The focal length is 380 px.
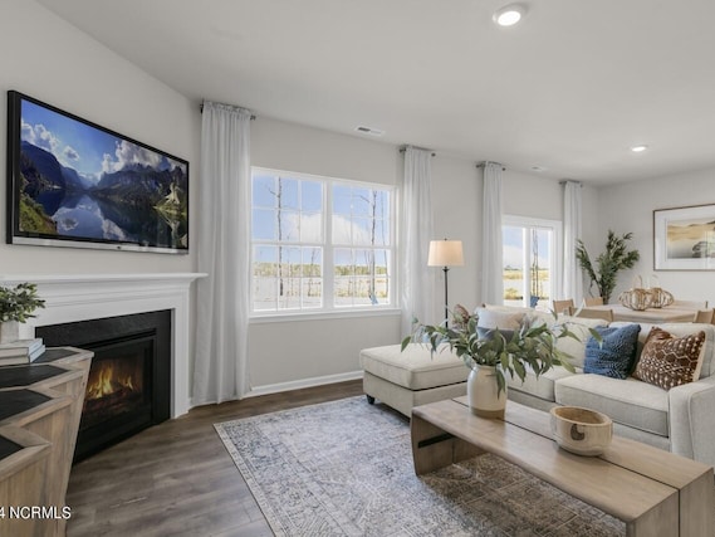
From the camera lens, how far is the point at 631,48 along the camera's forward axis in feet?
8.56

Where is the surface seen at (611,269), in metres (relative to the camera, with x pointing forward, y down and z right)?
(6.47, 0.02, 4.33)

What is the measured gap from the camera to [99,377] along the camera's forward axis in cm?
273

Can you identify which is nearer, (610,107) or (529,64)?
(529,64)

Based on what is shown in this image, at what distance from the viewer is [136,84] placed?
3.00 m

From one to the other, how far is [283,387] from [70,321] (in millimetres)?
2080

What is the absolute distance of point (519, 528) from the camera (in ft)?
5.94

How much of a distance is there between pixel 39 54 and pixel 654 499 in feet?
12.2

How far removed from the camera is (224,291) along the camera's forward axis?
11.8 feet

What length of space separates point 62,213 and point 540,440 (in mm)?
3016

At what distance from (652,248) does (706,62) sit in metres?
4.38

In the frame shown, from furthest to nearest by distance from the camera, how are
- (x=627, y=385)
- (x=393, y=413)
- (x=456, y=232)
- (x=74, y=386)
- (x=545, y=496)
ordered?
(x=456, y=232), (x=393, y=413), (x=627, y=385), (x=545, y=496), (x=74, y=386)

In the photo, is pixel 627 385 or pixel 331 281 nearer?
pixel 627 385

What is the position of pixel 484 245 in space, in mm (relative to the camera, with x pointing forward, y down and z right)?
(5433, -323, 1816)

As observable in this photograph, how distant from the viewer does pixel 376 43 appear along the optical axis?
8.57 ft

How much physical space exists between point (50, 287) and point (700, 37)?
14.3 feet

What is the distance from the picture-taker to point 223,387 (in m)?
3.61

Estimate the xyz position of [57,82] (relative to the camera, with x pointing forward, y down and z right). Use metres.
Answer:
(2.41, -1.17, -1.88)

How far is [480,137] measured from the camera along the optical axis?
14.6ft

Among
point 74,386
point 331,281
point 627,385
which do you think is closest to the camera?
point 74,386

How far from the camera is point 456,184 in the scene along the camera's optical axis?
531 centimetres

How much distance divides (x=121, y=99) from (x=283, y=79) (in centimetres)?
122
